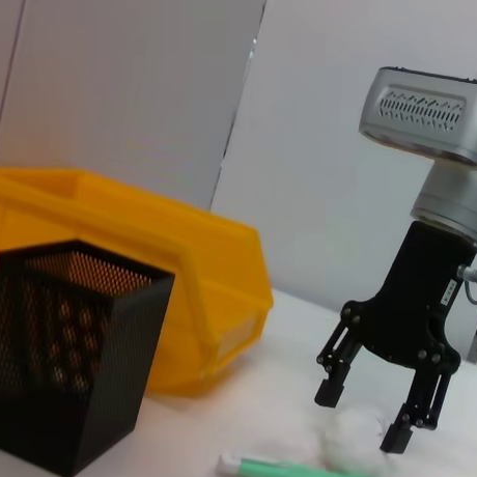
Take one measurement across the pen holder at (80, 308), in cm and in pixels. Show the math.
Actual size: about 13.2 cm
Edges: (33, 463), (91, 244)
Size in pixels = sqrt((91 - 33)^2 + (463 - 244)^2) = 227 px
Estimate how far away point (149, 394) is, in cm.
46.7
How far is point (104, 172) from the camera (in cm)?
63.7
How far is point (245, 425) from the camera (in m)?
0.463
